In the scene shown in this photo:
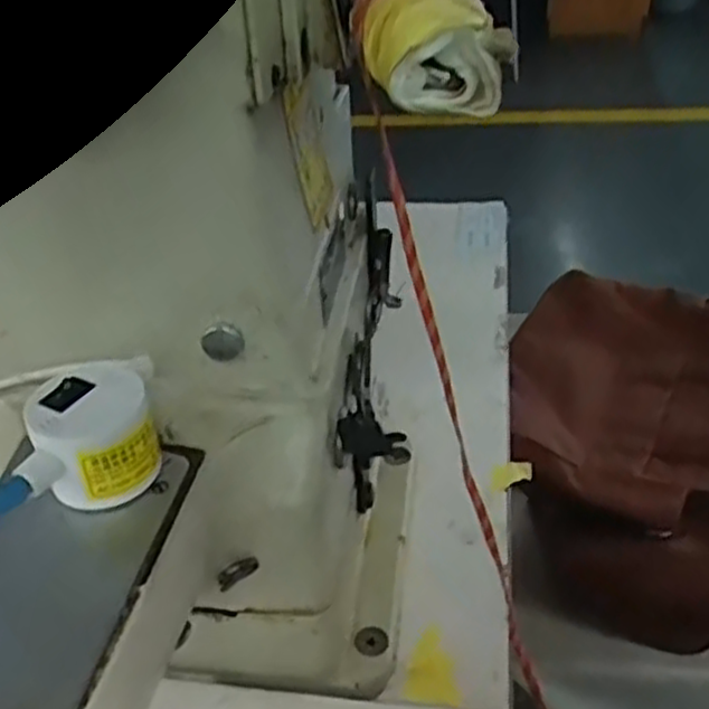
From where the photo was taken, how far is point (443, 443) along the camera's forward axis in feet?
1.690

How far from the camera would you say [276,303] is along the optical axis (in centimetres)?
28.1

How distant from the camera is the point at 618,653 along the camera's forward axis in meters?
0.614

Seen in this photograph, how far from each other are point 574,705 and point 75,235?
534 mm

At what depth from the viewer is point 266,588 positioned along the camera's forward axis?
1.095 feet

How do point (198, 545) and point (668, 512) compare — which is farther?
point (668, 512)

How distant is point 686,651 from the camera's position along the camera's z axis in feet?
1.968

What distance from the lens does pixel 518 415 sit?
69.7cm

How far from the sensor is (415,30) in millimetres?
223

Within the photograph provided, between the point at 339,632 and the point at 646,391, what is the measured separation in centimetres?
44.9

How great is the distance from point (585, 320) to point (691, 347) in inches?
3.74

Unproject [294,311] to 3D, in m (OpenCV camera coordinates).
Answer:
(-0.021, -0.015, 0.288)

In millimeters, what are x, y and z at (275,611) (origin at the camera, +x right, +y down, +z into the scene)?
(-32, 105, 339)

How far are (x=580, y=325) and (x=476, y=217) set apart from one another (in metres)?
0.152

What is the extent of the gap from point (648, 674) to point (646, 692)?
17mm

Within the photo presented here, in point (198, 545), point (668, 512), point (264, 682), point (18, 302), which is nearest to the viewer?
point (198, 545)

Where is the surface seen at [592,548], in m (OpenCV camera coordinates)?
(0.176, 0.144, 0.611)

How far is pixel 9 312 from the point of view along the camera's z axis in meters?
0.300

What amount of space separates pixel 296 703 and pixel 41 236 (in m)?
0.212

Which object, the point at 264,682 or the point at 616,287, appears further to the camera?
the point at 616,287

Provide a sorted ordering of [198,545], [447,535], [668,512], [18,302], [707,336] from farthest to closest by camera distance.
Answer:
[707,336]
[668,512]
[447,535]
[18,302]
[198,545]

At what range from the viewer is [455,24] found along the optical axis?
0.223 metres

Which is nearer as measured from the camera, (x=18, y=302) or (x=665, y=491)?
(x=18, y=302)
